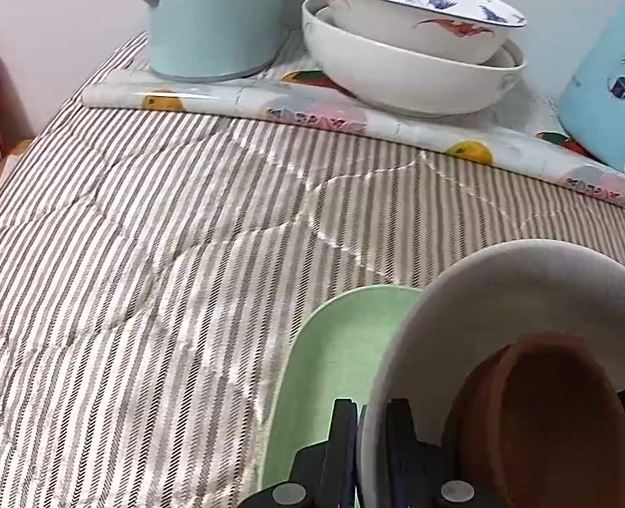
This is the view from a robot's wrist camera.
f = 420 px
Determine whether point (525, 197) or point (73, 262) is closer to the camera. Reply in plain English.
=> Point (73, 262).
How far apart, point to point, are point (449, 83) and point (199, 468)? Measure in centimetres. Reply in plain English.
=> It comes to 28.3 cm.
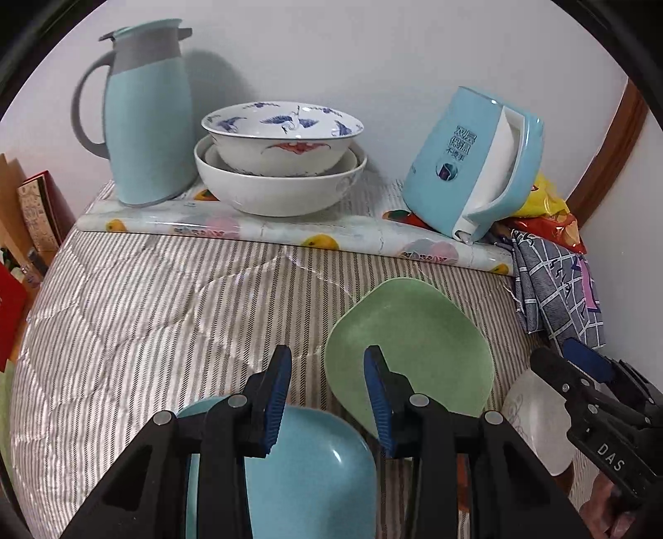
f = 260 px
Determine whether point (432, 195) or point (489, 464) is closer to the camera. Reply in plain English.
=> Point (489, 464).
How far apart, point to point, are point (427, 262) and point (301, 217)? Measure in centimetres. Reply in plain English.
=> It comes to 15.4 cm.
